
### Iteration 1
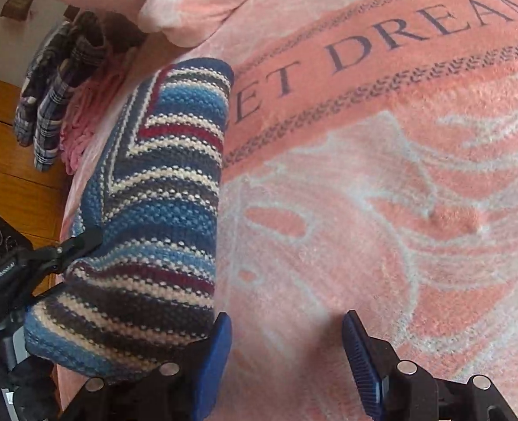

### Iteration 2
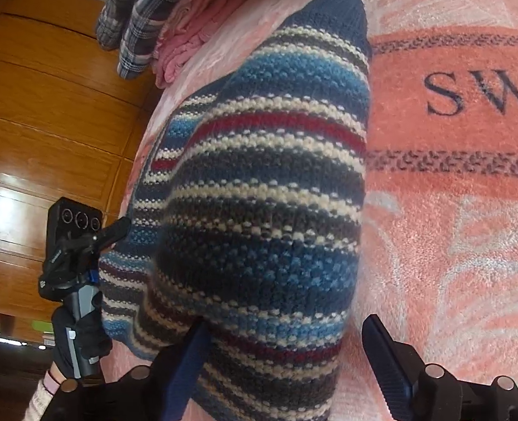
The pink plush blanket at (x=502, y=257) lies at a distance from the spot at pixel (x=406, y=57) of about 15.0 cm.
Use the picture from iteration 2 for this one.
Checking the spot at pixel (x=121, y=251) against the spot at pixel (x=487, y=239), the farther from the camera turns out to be the spot at pixel (x=121, y=251).
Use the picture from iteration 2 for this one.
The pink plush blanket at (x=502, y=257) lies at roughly 7.8 cm from the camera.
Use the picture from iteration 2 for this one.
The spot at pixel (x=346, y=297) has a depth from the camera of 10.2 cm.
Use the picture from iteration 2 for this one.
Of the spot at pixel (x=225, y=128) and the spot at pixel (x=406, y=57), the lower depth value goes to the spot at pixel (x=225, y=128).
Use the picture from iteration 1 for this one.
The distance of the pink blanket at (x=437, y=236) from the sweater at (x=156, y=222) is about 14.3 cm.
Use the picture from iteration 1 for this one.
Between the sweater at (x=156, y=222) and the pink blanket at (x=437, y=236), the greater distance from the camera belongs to the sweater.
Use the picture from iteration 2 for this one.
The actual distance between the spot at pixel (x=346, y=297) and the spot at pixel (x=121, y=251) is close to 21.3 cm.
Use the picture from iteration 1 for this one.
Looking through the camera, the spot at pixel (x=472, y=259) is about 8.0 cm away.
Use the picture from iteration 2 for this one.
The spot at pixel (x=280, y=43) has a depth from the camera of 12.3 cm.
